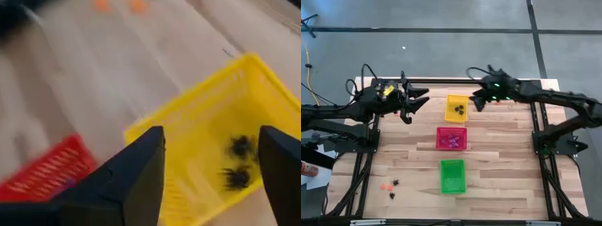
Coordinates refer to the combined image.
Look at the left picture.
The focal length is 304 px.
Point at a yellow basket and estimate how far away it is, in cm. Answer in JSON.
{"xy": [208, 143], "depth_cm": 32.3}
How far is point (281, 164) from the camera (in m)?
0.085
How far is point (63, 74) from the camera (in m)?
0.447
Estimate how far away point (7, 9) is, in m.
0.518
